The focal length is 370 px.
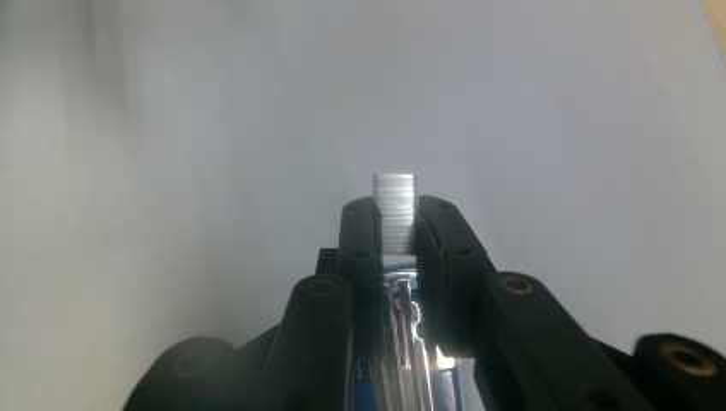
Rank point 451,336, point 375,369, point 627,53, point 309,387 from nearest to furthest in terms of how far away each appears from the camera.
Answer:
point 309,387 → point 451,336 → point 375,369 → point 627,53

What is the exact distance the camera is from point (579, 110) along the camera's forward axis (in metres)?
0.208

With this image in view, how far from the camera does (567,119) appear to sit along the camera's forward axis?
207 mm

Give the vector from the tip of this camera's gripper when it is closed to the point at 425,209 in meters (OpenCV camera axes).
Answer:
(0.008, -0.007, -0.012)

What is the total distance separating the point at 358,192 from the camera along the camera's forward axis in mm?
201

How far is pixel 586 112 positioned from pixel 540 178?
4.9 centimetres

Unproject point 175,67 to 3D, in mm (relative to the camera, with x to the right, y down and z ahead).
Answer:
(-113, -84, 224)

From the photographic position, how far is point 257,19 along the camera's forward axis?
0.755 feet

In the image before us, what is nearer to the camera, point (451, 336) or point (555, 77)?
point (451, 336)

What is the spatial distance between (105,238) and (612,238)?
268mm

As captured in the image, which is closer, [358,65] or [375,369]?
[375,369]

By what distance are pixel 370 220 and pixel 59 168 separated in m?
0.211

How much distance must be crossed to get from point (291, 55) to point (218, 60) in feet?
0.148

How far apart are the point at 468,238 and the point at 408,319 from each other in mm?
83

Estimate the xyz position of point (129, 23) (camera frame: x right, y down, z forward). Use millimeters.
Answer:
(-146, -116, 232)

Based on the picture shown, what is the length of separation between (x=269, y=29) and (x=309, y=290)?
0.674 feet

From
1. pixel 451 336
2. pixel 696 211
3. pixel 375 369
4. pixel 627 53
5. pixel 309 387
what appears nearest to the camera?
pixel 309 387

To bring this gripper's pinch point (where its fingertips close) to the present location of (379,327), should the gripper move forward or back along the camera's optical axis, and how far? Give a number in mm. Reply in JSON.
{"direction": "back", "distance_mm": 35}

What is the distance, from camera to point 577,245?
0.623ft

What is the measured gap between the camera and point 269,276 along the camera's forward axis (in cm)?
19.2

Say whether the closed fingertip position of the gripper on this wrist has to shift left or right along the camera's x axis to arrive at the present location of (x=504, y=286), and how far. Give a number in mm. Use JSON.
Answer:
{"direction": "right", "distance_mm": 18}

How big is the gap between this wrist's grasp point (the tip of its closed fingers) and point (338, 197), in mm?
92

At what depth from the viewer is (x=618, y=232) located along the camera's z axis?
0.191 metres

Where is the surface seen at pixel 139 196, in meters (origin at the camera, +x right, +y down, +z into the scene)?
(-0.123, -0.006, 0.205)

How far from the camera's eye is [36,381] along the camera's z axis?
0.602ft

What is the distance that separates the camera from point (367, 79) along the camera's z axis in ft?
0.714

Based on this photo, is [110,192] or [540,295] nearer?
[540,295]
